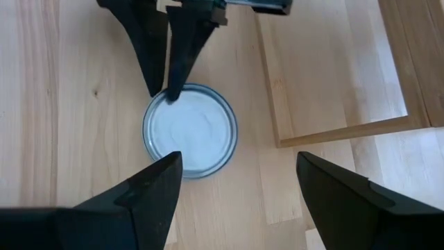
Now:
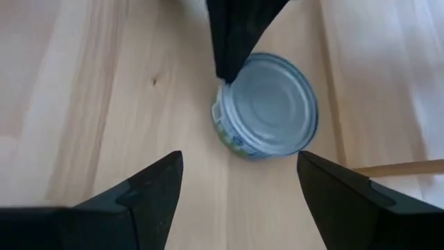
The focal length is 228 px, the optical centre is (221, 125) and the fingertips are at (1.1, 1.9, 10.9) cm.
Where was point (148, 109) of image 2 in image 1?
[94, 118]
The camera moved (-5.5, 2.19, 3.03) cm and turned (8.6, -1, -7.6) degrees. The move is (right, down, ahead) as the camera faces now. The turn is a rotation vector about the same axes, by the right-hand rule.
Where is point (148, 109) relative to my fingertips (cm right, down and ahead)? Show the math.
Match in image 1: (94, 118)
Lens distortion: small
Without the rotation = (94, 118) rotated by (-8.6, 1, 7.6) degrees = (99, 136)
Disparity in x = 99 - 148 = -49 px
Pixels from centre = 99 - 221 = -122 px
Depth = (focal length * move right - pixels from centre * move ahead) / disparity = (228 * (-5.5) - (-122) * 3.03) / (-49) = (-1254 - (-369.66)) / (-49) = -884.34 / (-49) = 18.0 cm
Right of the camera = (x - centre x) * depth / focal length = (148 - 221) * 18.0 / 228 = -5.8 cm
Down from the camera = (y - centre y) * depth / focal length = (109 - 125) * 18.0 / 228 = -1.3 cm
From the fingertips = (right, down, depth) - fingertips = (-5.8, -1.3, 18.0) - (1.1, 1.9, 10.9) = (-6.9, -3.2, 7.1) cm
Would closing now pinch that exact spot? no
